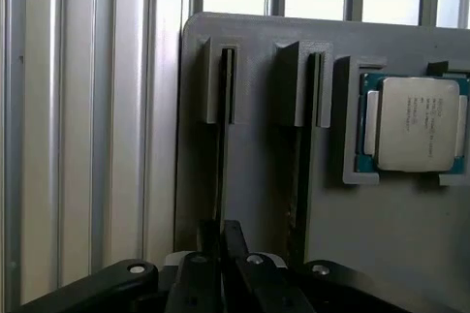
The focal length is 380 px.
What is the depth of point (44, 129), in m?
0.176
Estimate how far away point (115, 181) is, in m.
0.180
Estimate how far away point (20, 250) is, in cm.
17.9
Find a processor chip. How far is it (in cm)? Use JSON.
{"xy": [418, 107], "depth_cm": 16.8}
